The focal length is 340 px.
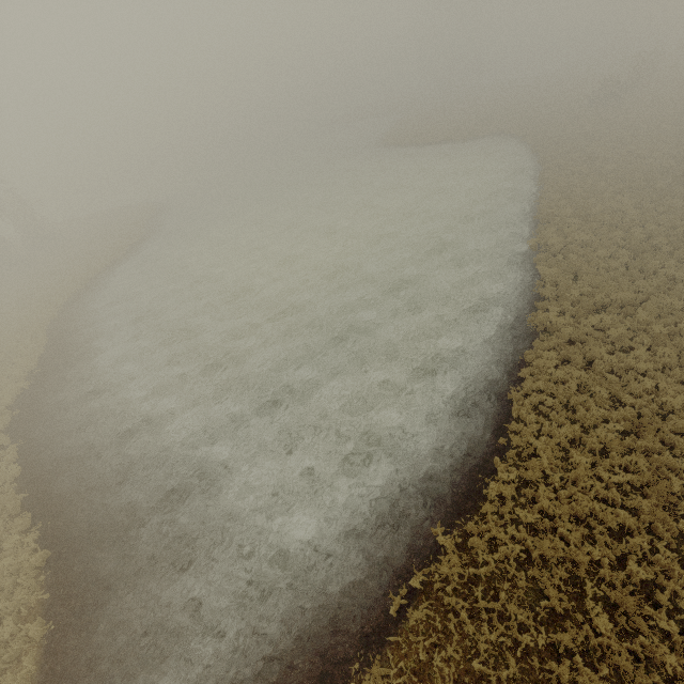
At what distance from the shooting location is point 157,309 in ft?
83.2

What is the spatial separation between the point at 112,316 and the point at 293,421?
19.4 m

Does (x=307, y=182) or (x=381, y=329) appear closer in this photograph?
(x=381, y=329)

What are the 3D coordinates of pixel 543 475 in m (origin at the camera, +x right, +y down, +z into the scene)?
(6.34, 4.19, 10.77)

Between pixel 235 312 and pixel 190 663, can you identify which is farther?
pixel 235 312

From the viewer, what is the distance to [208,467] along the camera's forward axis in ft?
45.5

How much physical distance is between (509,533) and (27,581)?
15823mm

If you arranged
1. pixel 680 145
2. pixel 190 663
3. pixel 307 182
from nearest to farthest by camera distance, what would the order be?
pixel 190 663 < pixel 680 145 < pixel 307 182

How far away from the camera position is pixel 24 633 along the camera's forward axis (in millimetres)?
10344

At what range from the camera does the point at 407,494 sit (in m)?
11.4

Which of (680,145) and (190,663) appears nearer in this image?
(190,663)

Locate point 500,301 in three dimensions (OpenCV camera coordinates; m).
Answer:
(8.30, -2.09, 17.88)

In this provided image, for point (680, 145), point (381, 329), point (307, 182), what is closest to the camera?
point (381, 329)

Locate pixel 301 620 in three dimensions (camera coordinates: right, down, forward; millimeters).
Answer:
(-1102, 7657, 9406)

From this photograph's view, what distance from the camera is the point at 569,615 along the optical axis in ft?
27.2

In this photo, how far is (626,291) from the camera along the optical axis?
15664 millimetres

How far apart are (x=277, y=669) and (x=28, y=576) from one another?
9.53 m

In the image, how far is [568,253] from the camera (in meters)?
19.0
